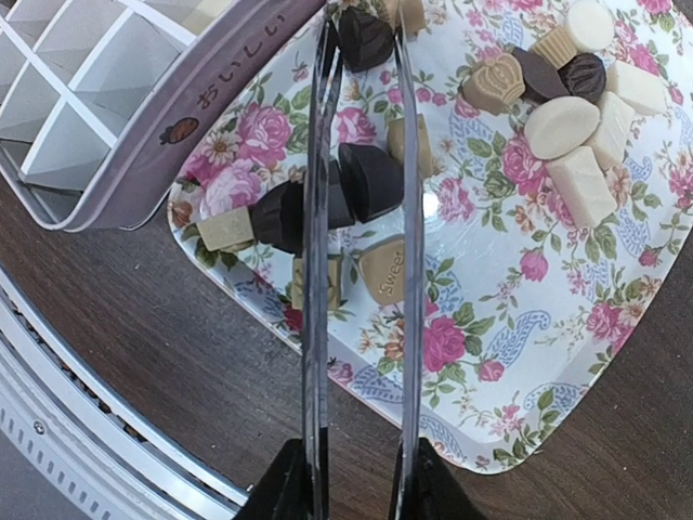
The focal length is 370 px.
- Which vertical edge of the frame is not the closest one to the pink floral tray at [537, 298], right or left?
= left
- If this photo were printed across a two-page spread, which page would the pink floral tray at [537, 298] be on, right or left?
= right
